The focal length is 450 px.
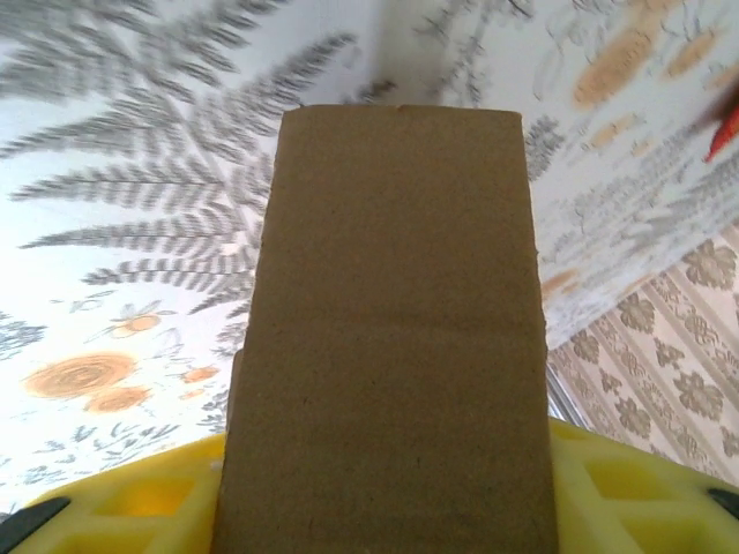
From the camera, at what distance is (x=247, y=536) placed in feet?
0.220

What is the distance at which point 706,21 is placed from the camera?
15.1 cm

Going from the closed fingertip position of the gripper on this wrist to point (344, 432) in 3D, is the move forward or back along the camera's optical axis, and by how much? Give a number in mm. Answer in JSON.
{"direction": "back", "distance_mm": 22}

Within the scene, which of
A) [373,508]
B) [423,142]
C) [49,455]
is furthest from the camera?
[49,455]

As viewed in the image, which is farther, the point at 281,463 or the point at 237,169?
the point at 237,169

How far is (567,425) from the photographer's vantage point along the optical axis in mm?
85

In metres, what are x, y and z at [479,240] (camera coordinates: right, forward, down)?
(0.020, 0.083, -0.007)

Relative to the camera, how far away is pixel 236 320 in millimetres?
195

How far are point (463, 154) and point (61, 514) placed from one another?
0.290 feet

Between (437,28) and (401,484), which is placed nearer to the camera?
(401,484)

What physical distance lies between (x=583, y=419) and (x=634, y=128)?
791 mm

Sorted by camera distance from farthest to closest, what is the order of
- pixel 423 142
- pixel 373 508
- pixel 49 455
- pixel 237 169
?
pixel 49 455 → pixel 237 169 → pixel 423 142 → pixel 373 508

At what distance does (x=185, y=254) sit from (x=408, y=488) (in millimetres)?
105

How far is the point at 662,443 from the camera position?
0.698 m

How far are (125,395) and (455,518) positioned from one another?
0.647ft

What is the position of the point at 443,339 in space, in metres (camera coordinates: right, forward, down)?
(0.012, 0.077, 0.011)

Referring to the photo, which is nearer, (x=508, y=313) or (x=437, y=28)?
(x=508, y=313)

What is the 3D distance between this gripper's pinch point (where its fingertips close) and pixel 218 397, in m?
0.207

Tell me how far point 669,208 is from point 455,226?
1.067 ft

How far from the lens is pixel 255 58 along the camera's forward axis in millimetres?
95

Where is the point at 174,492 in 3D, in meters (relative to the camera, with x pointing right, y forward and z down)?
(-0.033, 0.073, 0.035)

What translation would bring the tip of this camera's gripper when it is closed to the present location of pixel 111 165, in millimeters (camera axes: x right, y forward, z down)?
(-62, 9, -60)

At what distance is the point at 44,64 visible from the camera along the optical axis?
0.079m

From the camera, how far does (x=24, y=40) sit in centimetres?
7.5

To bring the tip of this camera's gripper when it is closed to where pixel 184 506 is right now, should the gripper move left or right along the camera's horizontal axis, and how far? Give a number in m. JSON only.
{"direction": "left", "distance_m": 0.030}

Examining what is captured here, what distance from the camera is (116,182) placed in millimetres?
107

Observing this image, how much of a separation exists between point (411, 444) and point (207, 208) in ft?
0.298
